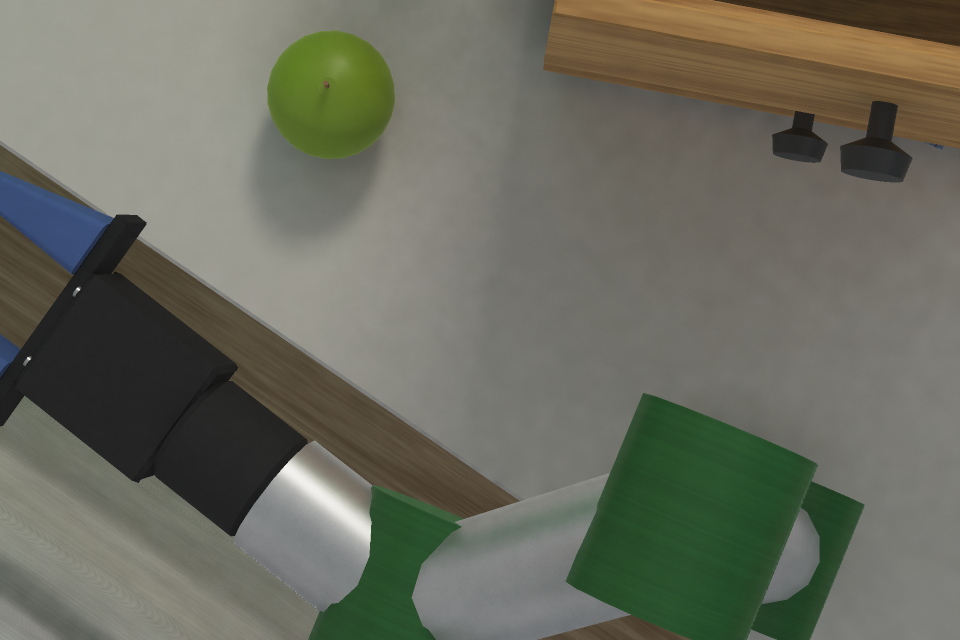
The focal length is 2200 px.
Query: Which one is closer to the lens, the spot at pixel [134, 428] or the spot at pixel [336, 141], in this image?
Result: The spot at pixel [134, 428] is in front.
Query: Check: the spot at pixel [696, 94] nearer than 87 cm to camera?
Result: no
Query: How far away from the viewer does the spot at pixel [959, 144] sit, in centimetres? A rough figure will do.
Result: Estimated at 113 cm.
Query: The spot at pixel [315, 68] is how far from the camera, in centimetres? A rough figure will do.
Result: 109 cm from the camera.
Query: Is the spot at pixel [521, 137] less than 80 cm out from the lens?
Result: no
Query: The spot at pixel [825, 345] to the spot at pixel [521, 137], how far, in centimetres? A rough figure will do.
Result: Straight line: 19 cm.
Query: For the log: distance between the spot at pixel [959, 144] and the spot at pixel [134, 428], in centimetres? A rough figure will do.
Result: Best guess: 49 cm.
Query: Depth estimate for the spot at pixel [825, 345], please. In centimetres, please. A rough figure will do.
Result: About 115 cm.
